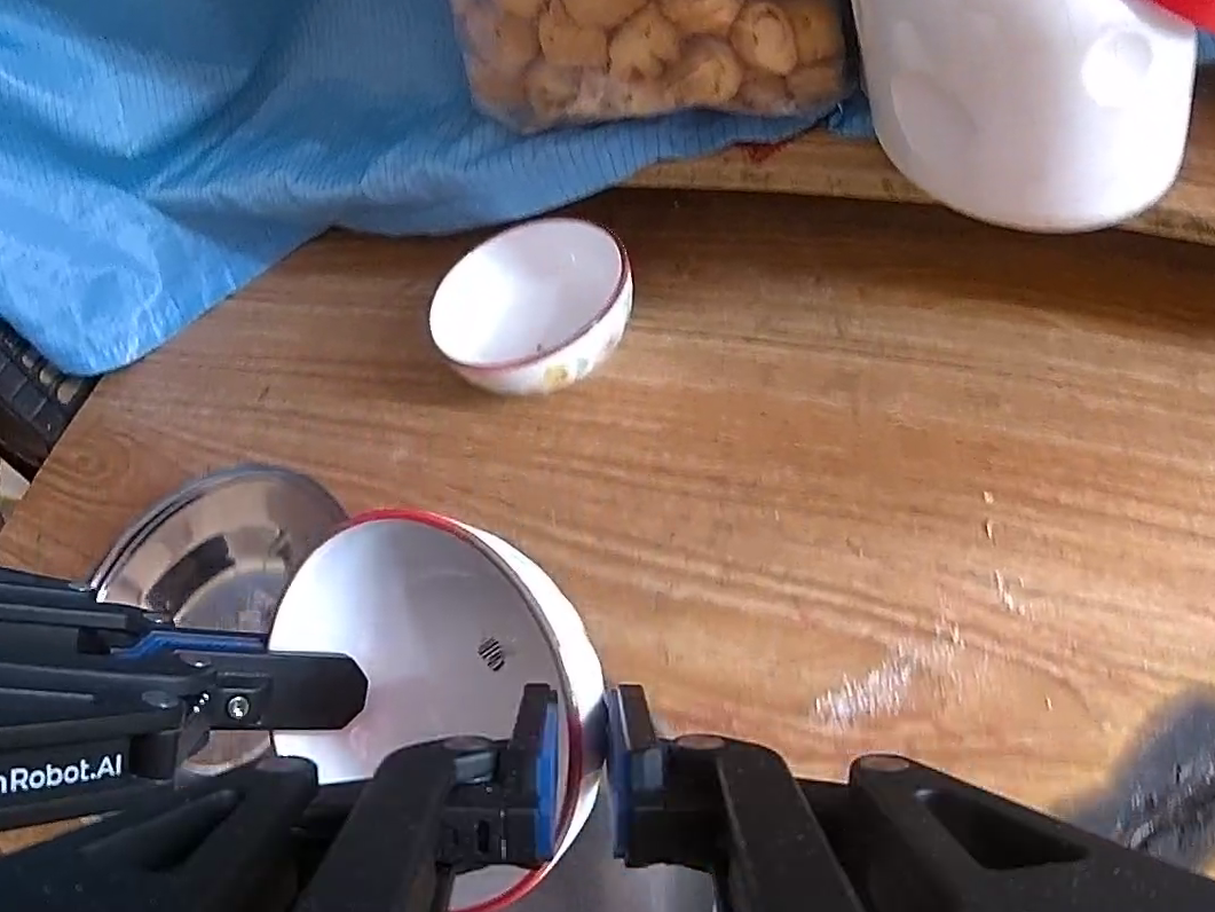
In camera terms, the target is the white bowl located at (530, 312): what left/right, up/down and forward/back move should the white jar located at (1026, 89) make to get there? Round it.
left 0.14 m, down 0.02 m and forward 0.18 m
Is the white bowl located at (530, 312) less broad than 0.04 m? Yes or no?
no
